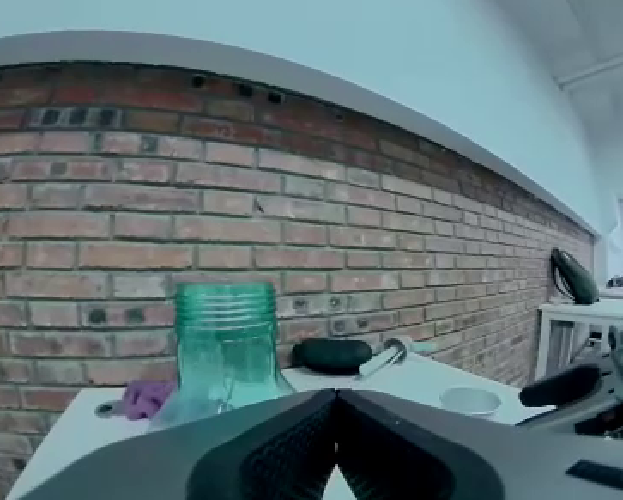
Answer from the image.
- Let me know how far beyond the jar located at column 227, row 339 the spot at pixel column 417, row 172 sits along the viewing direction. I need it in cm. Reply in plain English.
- About 67.5 cm further away.
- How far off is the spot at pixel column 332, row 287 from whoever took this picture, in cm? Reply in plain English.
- Close to 65.0 cm.
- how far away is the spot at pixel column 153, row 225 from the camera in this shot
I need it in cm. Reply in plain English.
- Its depth is about 49.0 cm.
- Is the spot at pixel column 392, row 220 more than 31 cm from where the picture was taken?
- Yes
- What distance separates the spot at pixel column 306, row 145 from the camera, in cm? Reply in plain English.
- The camera is 64.7 cm from the spot at pixel column 306, row 145.
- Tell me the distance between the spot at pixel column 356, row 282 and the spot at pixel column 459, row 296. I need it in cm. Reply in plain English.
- Roughly 48.2 cm in a straight line.
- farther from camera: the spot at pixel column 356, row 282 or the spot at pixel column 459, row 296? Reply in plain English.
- The spot at pixel column 459, row 296 is the farther one.
